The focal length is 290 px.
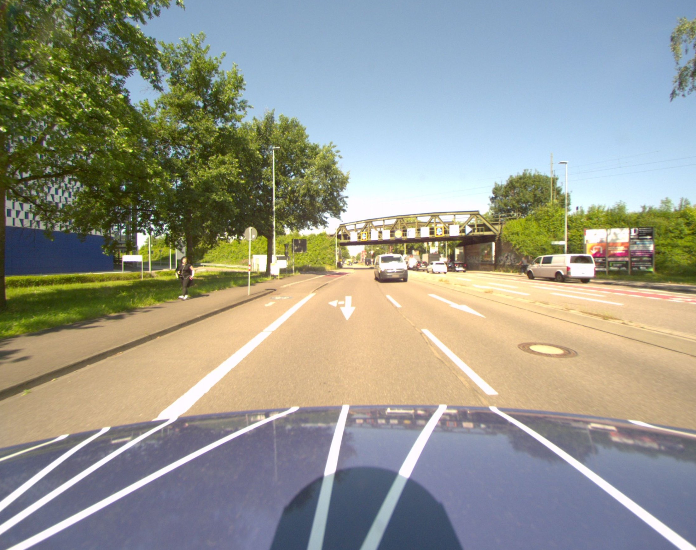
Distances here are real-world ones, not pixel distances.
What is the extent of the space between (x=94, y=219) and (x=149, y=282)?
23.8 ft

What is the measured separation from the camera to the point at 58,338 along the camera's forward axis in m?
6.07

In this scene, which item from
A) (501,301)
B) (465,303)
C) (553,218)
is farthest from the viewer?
(553,218)

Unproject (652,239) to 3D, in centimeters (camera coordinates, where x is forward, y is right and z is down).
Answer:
(2174, 2306, -272)

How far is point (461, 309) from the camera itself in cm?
912

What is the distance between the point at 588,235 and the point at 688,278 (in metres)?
6.36

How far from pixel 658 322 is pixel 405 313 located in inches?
242

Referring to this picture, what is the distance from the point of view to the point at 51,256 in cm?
2998

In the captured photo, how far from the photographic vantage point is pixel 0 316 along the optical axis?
27.7 ft

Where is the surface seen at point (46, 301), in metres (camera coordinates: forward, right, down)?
(11.91, -12.52, 1.07)

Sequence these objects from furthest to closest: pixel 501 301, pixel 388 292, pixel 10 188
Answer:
pixel 388 292 → pixel 501 301 → pixel 10 188

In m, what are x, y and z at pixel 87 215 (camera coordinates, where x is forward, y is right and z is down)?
(14.12, -12.99, -2.98)

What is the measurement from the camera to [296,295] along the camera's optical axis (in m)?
14.4

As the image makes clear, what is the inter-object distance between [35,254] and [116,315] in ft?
105

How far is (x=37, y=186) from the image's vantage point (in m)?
9.12

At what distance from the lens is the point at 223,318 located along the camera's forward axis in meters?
8.68

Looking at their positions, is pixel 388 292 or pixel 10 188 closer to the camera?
pixel 10 188

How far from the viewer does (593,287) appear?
56.6 feet

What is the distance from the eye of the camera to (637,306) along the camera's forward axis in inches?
385

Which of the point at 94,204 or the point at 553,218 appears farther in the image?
the point at 553,218

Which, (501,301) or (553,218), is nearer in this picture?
(501,301)

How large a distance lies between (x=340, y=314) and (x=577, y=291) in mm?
13605

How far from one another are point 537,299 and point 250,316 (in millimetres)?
10673
